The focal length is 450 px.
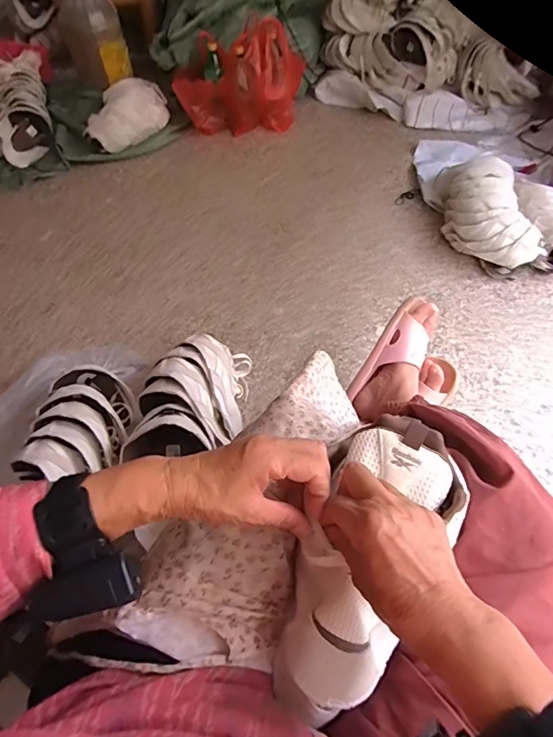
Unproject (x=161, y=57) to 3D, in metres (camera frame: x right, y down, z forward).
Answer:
(-0.379, -1.023, 1.486)

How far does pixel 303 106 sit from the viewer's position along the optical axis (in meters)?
1.69

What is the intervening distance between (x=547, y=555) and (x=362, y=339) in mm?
722

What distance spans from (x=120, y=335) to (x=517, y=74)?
1533 mm

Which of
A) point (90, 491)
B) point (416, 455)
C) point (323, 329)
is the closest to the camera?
point (90, 491)

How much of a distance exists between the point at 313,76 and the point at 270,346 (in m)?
1.26

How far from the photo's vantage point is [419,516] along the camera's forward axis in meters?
0.32

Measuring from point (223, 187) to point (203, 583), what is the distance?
1.27m

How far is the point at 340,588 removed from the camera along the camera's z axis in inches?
13.42

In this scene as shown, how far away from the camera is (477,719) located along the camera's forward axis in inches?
9.17

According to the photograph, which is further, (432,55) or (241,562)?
(432,55)

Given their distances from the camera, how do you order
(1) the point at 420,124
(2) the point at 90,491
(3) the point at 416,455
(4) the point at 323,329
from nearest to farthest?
(2) the point at 90,491 → (3) the point at 416,455 → (4) the point at 323,329 → (1) the point at 420,124

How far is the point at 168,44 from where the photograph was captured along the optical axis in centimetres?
149.1

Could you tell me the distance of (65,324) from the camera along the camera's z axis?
3.584 feet

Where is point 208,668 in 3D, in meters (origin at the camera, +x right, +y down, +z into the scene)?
(-0.052, 0.229, 0.346)

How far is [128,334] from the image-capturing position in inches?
42.30

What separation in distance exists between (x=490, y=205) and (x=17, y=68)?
1.61 metres

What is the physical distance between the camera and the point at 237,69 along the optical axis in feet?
4.61

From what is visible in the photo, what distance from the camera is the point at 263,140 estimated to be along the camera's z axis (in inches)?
61.04

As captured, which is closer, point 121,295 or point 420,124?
point 121,295

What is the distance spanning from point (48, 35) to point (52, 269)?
4.155 ft

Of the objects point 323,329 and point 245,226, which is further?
point 245,226

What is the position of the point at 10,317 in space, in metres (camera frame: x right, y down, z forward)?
(-0.647, -0.125, 1.099)
